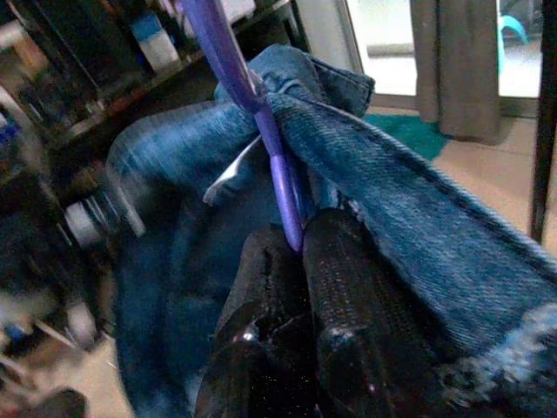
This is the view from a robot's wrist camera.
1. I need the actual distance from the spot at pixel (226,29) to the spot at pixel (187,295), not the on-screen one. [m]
0.098
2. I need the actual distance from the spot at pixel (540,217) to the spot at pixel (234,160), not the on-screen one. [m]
0.647
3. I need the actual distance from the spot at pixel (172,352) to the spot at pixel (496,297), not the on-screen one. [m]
0.112
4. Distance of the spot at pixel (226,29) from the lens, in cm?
6.3
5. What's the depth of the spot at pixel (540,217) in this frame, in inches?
22.6
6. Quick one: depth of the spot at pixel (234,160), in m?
0.106
